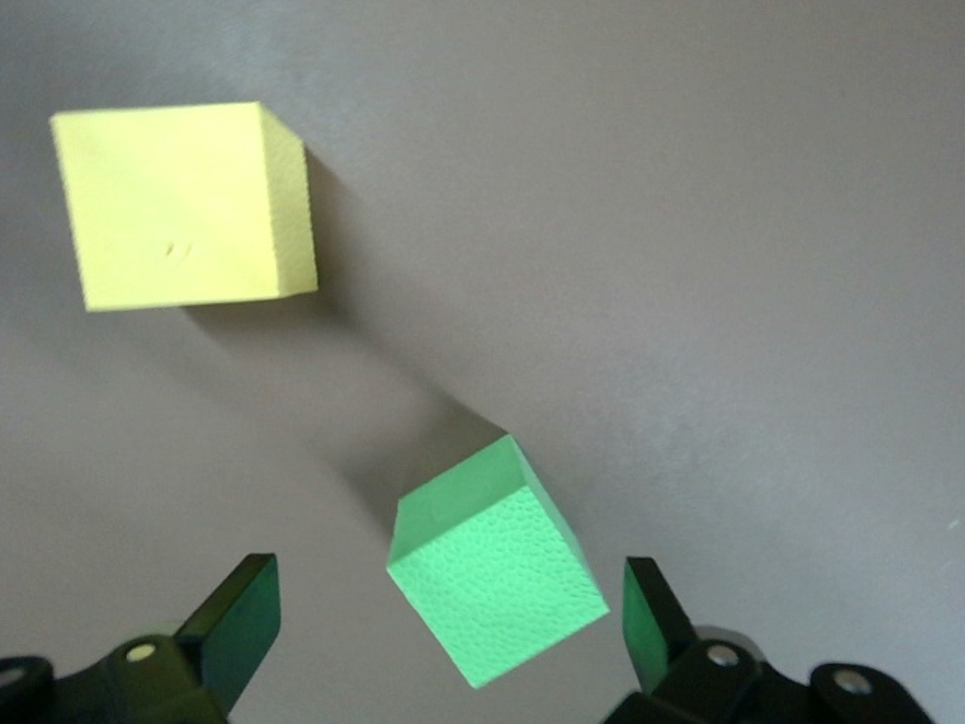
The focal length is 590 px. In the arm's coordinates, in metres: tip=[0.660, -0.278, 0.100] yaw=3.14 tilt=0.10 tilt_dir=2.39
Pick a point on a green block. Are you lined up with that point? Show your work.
Green block: at (487, 561)
Going straight down, the gripper lands at: (448, 515)
Offset right in the picture ≈ 0.013 m
Offset up in the picture ≈ -0.015 m
Picture right, in the arm's axes = (cos(yaw), sin(yaw)) = (cos(3.14), sin(3.14)) = (-1.000, 0.002)
Picture up, in the arm's axes = (-sin(yaw), cos(yaw)) = (-0.002, -1.000)
Move = offset right * picture right + offset up * picture up = 0.013 * (-1.000, 0.002) + (-0.015) * (-0.002, -1.000) = (-0.013, 0.015) m
Target = tip + move = (0.660, -0.278) + (-0.013, 0.015) = (0.647, -0.263) m
Length of the move = sqrt((-0.013)^2 + 0.015^2) = 0.01985 m
Lined up (within 0.02 m)? 0.01985 < 0.02, so yes
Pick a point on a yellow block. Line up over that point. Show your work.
Yellow block: at (189, 195)
Going straight down, the gripper lands at: (448, 515)
Offset right in the picture ≈ -0.078 m
Offset up in the picture ≈ 0.114 m
Picture right, in the arm's axes = (cos(yaw), sin(yaw)) = (cos(3.14), sin(3.14)) = (-1.000, 0.002)
Picture up, in the arm's axes = (-sin(yaw), cos(yaw)) = (-0.002, -1.000)
Move = offset right * picture right + offset up * picture up = -0.078 * (-1.000, 0.002) + 0.114 * (-0.002, -1.000) = (0.078, -0.114) m
Target = tip + move = (0.660, -0.278) + (0.078, -0.114) = (0.738, -0.392) m
Length of the move = sqrt(0.078^2 + (-0.114)^2) = 0.138 m
Already lined up (within 0.02 m)? 0.138 >= 0.02, so no
